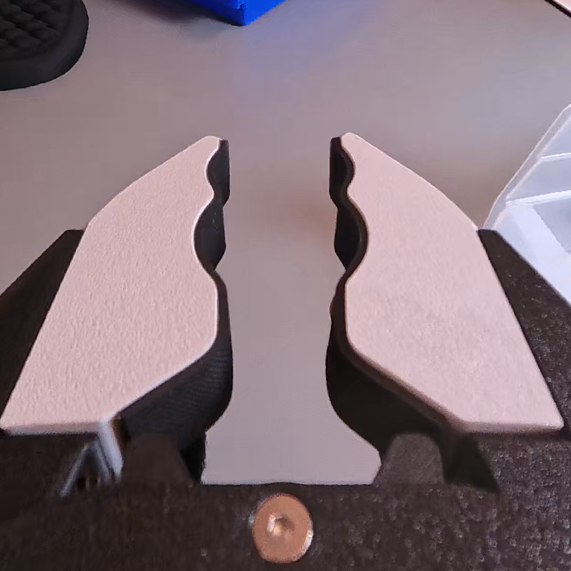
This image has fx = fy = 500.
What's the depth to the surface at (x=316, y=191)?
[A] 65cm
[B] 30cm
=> B
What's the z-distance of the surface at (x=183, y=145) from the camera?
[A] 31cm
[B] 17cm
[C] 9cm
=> A
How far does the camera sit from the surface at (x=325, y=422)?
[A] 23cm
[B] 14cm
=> A
